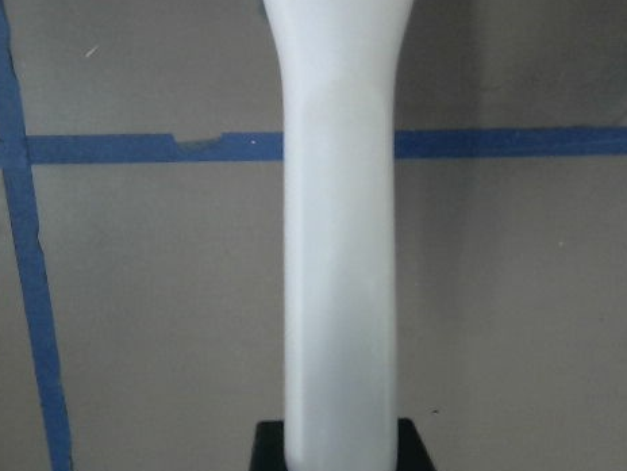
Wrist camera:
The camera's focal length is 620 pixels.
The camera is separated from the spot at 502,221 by 22.8 cm.
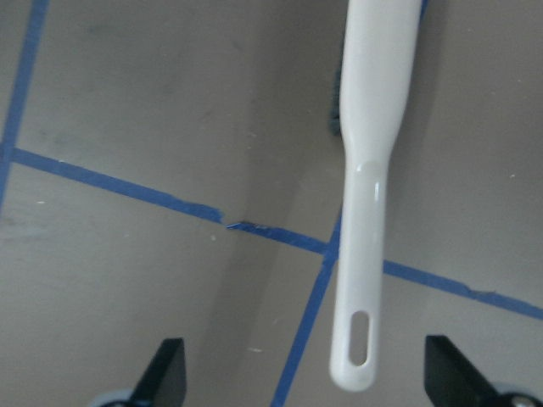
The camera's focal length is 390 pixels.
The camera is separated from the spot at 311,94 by 26.6 cm.
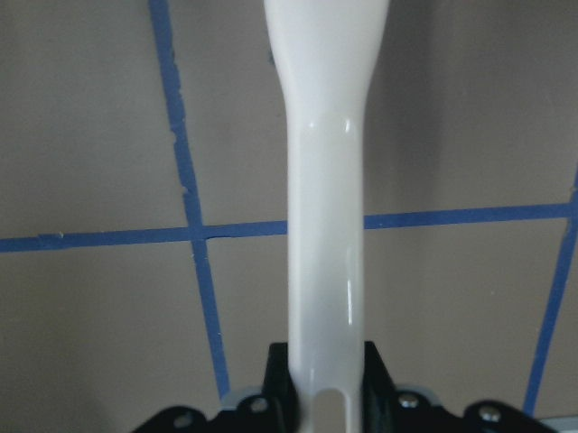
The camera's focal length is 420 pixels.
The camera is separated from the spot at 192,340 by 30.6 cm.
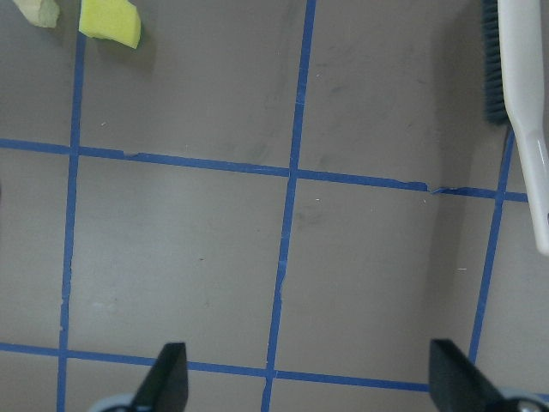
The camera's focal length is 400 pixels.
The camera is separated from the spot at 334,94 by 43.7 cm.
